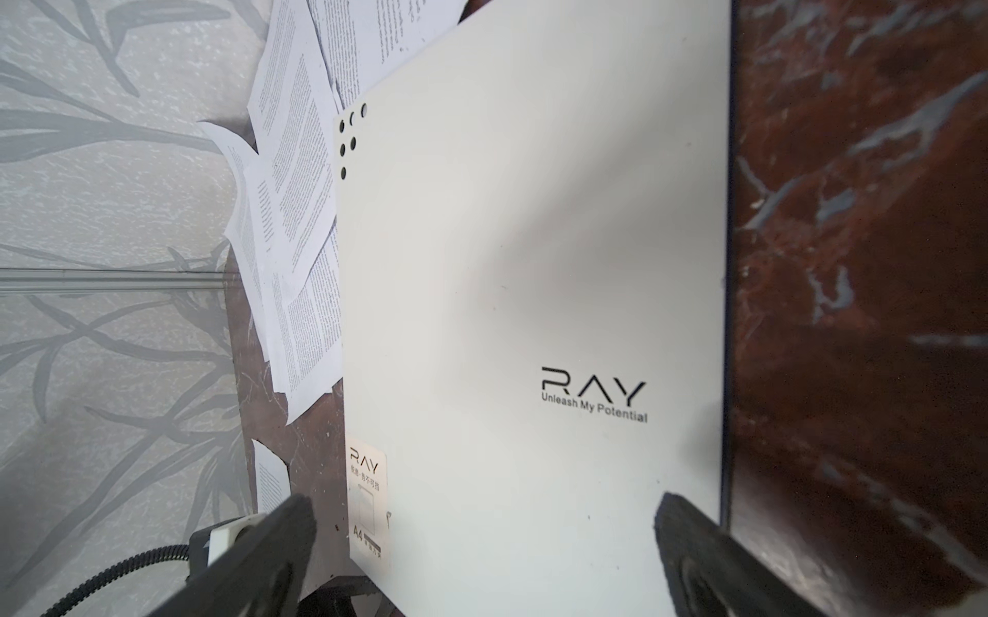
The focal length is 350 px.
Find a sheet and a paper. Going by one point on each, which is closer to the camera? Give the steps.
Sheet: pixel (242, 157), depth ≈ 51.9 cm
Paper: pixel (368, 512), depth ≈ 26.4 cm
Depths: 26.4 < 51.9
Answer: paper
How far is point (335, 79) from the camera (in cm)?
28.7
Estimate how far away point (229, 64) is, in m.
0.44
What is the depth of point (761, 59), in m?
0.09
